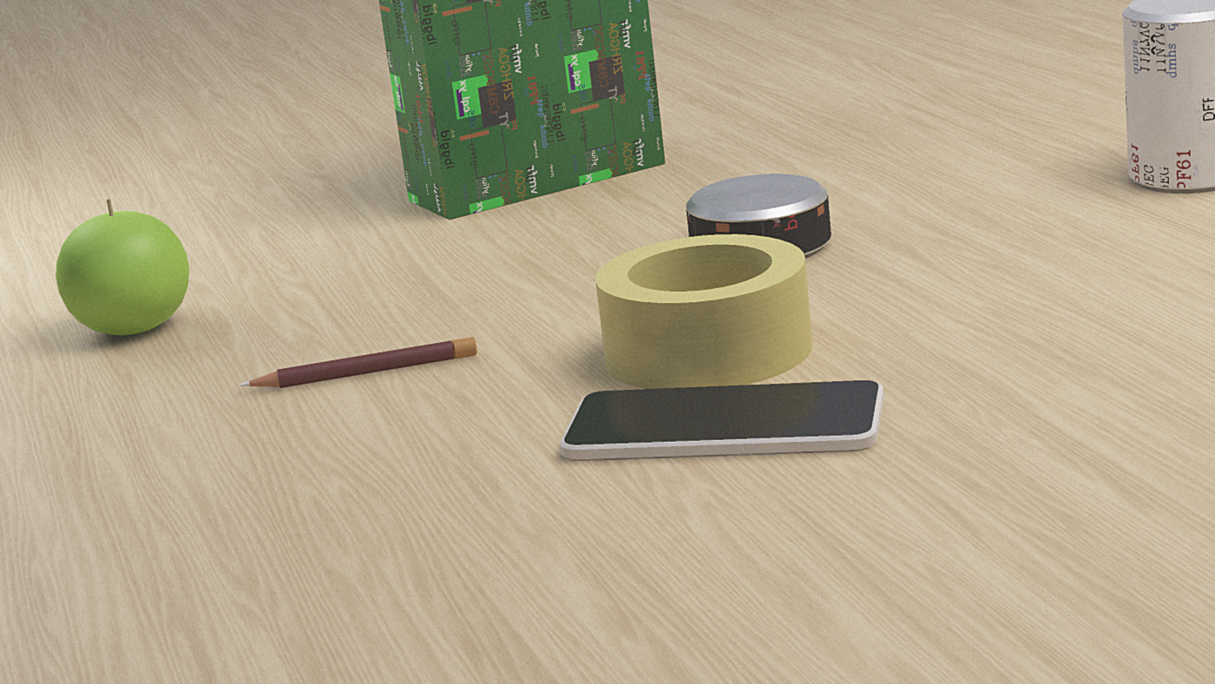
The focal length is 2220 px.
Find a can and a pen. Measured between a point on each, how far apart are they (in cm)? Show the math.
Can: at (764, 210), depth ≈ 128.5 cm
Pen: at (367, 364), depth ≈ 119.7 cm
Offset in the image plane ≈ 23.7 cm
Depth offset = 128.5 − 119.7 = 8.8 cm
Straight-line distance = √(offset in the image plane² + depth offset²) = √(23.7² + 8.8²) = 25.3 cm
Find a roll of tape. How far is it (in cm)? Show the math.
Position in the image: (705, 322)
Edges: (600, 321), (808, 302)
Size in the image = √((808 − 600)² + (321 − 302)²) = 209 px
Real size ≈ 10.7 cm
Distance = focal length × real size ÷ size in the image = 2220 × 10.7 ÷ 209 = 113.7 cm
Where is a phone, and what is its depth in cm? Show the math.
Position in the image: (725, 421)
Edges: (569, 425), (880, 415)
Size in the image = √((880 − 569)² + (425 − 415)²) = 311 px
Real size ≈ 15.0 cm
Distance = focal length × real size ÷ size in the image = 2220 × 15.0 ÷ 311 = 107.1 cm
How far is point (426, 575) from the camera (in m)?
0.953
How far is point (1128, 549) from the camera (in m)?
0.901
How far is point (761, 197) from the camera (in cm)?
131.0
